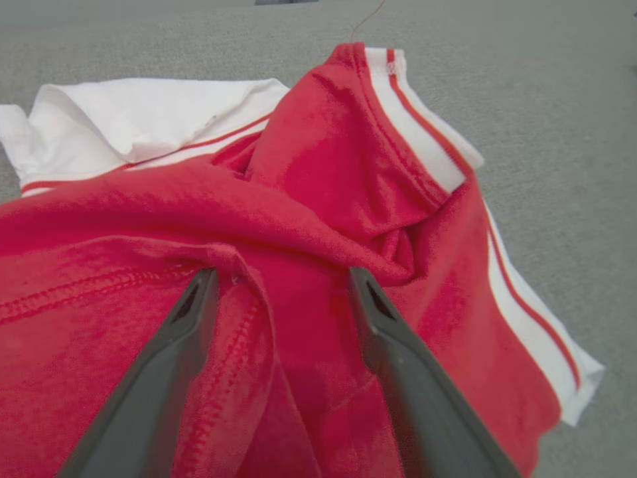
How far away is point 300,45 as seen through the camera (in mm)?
229

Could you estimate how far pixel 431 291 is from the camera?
11.2 cm

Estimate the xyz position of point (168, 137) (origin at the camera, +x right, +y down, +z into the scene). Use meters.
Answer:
(-0.068, -0.046, 0.141)

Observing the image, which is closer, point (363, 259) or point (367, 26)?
point (363, 259)

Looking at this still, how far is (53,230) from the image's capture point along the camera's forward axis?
0.102 m

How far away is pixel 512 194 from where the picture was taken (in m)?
0.189

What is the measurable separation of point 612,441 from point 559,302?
6.2cm

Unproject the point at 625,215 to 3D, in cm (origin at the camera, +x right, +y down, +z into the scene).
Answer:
(18.2, -1.4, 20.1)

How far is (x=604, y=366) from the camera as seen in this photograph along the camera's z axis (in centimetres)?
15.8

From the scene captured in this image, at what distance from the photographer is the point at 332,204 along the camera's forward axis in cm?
12.5

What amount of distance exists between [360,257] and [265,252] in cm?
3.1

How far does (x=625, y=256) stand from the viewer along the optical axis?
18.7 centimetres

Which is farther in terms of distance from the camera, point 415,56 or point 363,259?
point 415,56

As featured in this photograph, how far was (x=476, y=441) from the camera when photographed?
0.056m

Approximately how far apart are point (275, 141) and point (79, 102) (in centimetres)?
9.0

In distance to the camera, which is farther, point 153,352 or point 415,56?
point 415,56

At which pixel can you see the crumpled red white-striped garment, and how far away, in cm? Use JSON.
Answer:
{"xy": [330, 199], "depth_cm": 12.5}
